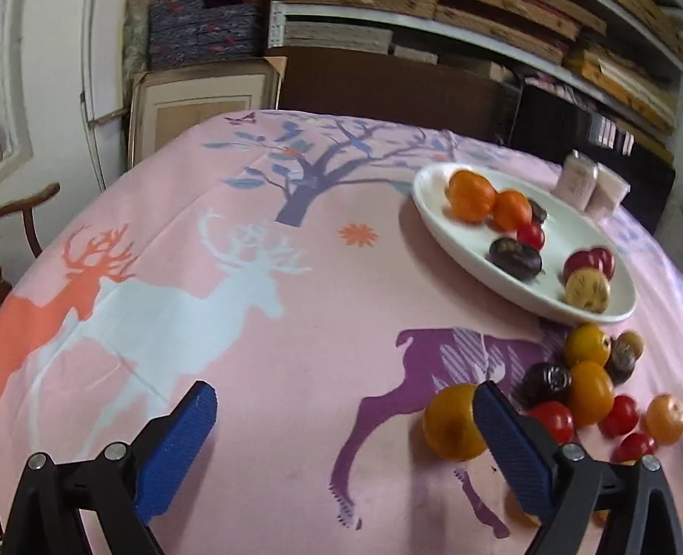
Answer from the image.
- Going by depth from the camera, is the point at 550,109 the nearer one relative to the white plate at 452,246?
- No.
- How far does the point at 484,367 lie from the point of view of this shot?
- Roughly 177mm.
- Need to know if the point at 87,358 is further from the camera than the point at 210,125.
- No.
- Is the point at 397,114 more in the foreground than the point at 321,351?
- No.
